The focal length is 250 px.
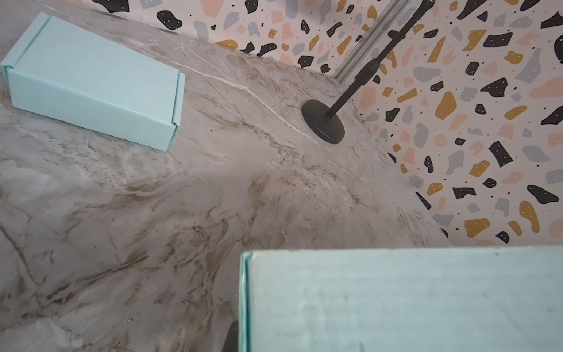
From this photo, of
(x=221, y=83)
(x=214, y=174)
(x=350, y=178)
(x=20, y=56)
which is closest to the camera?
(x=20, y=56)

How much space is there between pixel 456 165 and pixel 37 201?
2.728 ft

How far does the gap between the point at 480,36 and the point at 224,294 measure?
2.571ft

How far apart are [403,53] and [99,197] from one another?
2.692ft

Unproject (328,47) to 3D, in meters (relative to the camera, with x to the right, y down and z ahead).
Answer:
(0.127, -0.341, 0.762)

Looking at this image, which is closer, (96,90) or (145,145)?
(96,90)

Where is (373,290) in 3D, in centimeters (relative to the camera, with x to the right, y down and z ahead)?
(2.6, 3.1, 7.4)

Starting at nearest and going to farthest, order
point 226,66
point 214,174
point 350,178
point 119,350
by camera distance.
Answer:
1. point 119,350
2. point 214,174
3. point 226,66
4. point 350,178

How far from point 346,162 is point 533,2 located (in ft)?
1.601

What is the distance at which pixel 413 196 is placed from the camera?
0.668 metres

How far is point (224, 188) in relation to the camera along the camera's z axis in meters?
0.321

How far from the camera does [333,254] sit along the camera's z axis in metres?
0.079

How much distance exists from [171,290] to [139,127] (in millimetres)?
169

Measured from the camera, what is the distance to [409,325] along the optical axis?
69 millimetres

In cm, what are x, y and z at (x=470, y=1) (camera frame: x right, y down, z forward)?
(43.4, -37.8, 67.6)

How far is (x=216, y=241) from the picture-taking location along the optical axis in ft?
0.891

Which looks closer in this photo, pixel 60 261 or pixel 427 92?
pixel 60 261

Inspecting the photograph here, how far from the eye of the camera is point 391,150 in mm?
796

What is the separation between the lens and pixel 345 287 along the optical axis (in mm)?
73

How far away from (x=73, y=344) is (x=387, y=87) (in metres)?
0.866

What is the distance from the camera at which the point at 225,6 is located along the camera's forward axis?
0.512 metres

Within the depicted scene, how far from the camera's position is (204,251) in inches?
10.09

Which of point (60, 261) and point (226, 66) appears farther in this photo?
point (226, 66)
